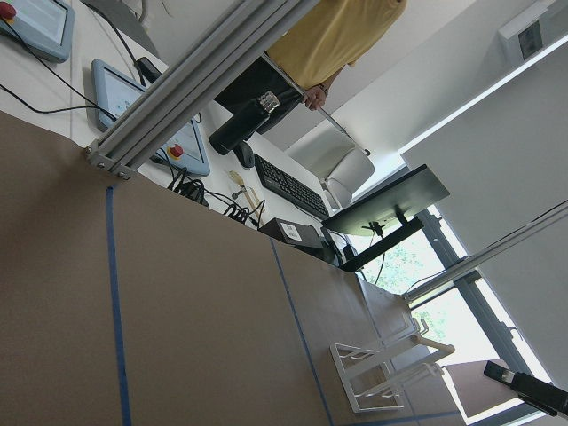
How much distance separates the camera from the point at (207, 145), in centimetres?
It's 117.7 cm away.
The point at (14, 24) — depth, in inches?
Around 29.3 in.
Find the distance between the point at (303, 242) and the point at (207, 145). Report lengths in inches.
It's about 15.4 in.
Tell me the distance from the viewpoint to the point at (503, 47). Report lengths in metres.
Looks like 2.405 m.
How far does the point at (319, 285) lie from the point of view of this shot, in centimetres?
Roughly 97.2 cm from the viewpoint.
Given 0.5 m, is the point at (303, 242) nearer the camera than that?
no
